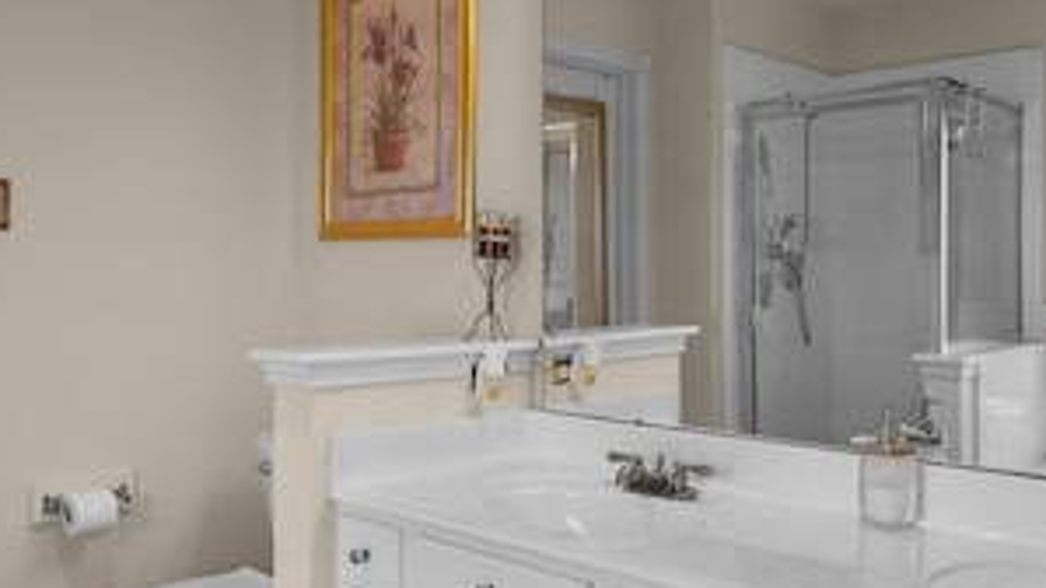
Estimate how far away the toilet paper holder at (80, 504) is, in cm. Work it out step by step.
Edges: (39, 515), (132, 502)
True size ≈ 25.2 cm
Size in the image = √((132 − 39)² + (515 − 502)²) = 94 px
Focal length ≈ 1040 px
Distance = focal length × true size ÷ size in the image = 1040 × 25.2 ÷ 94 = 278.8 cm
